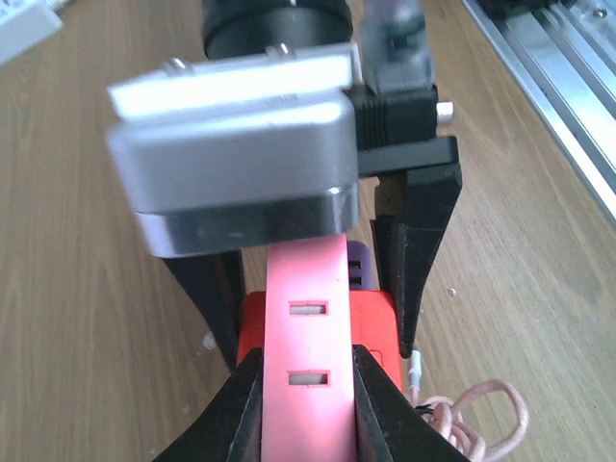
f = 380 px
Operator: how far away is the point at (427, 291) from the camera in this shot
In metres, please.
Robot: 0.230 m.
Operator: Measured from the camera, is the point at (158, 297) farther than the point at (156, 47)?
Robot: No.
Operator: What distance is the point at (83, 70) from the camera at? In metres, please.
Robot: 0.362 m.
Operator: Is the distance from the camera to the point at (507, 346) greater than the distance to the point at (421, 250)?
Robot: Yes.
